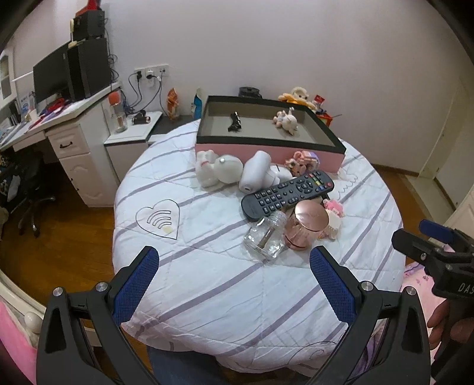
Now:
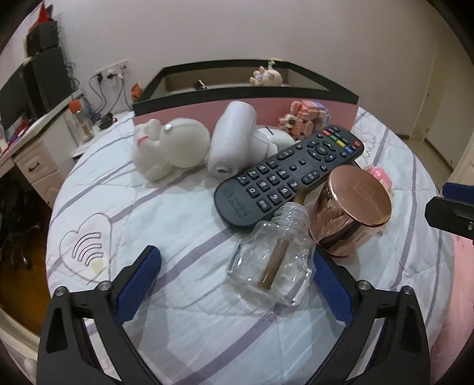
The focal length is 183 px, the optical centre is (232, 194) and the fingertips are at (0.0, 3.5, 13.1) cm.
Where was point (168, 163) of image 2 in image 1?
[217, 179]
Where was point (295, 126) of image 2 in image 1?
[294, 167]
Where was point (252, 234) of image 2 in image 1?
[257, 223]
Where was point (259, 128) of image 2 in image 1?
[272, 165]
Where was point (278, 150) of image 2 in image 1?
[280, 182]
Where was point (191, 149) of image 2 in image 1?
[232, 174]
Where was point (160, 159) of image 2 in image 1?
[213, 176]
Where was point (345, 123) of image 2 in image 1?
[332, 167]
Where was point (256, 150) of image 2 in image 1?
[267, 180]
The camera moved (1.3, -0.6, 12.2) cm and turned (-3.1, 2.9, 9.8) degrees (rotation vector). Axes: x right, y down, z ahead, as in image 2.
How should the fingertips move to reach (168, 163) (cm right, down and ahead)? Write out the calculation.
In image 1: (217, 179)
Lens distortion: too large to triangulate
Depth by eye ≈ 14.6 cm
Right of the camera ≈ -5.4 cm
Down from the camera ≈ -2.6 cm
From the fingertips = (right, down, depth) - fingertips = (-5.4, -2.6, 14.6) - (0.0, 3.5, 13.1) = (-5.4, -6.1, 1.5) cm
Would the fingertips close on that exact spot? no
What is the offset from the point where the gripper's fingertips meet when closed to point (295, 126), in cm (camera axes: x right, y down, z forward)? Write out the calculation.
In image 1: (294, 167)
Lens distortion: too large to triangulate
Depth by eye ≈ 17.8 cm
Right of the camera ≈ 6.7 cm
Down from the camera ≈ -7.4 cm
From the fingertips = (right, down, depth) - fingertips = (6.7, -7.4, 17.8) - (0.0, 3.5, 13.1) = (6.7, -10.9, 4.7) cm
Would the fingertips close on that exact spot? no
